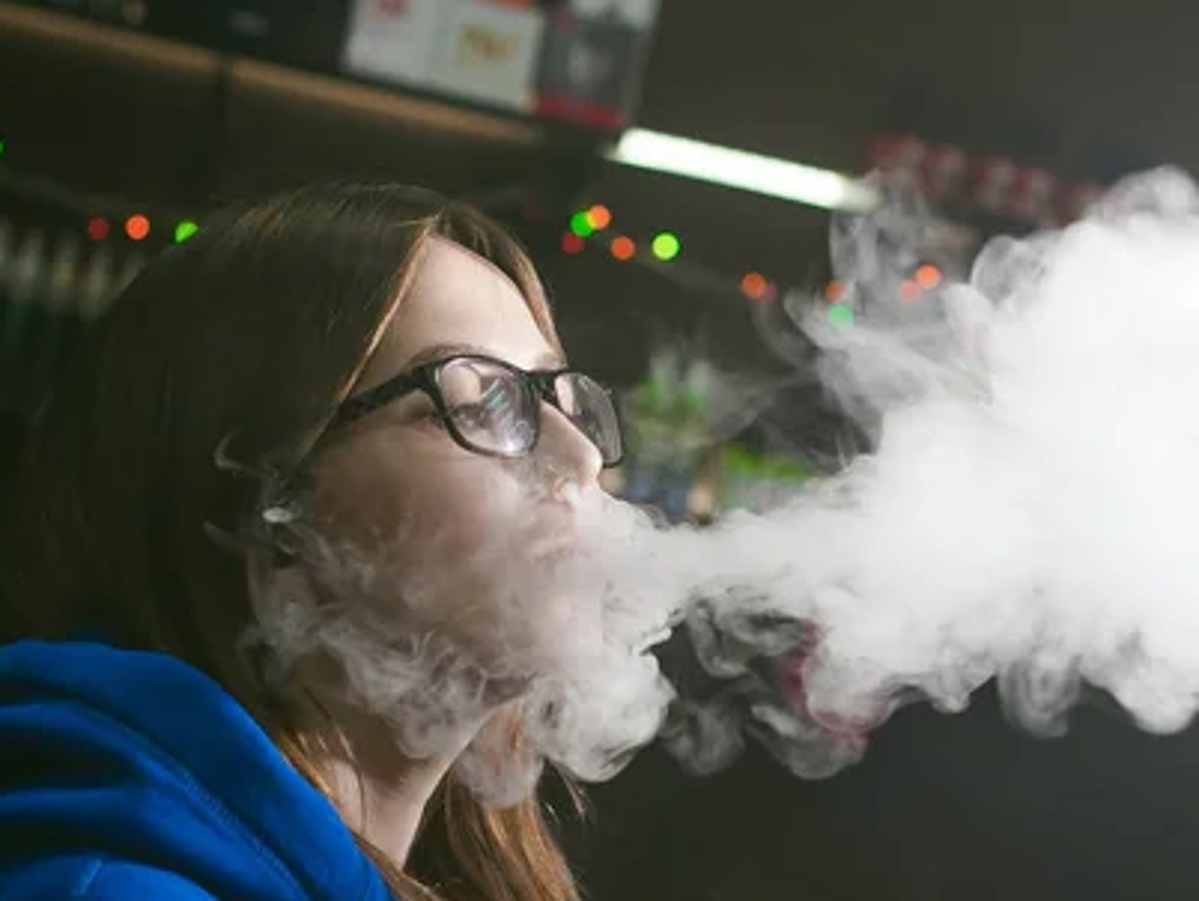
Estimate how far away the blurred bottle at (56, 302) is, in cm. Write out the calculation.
Edges: (58, 231), (47, 374)
Real span ≈ 28.5 cm
Span in pixels = √((58 − 47)² + (374 − 231)²) = 143 px
Focal length ≈ 1610 px
Distance from the camera = focal length × real span / span in pixels = 1610 × 28.5 / 143 = 320.9 cm
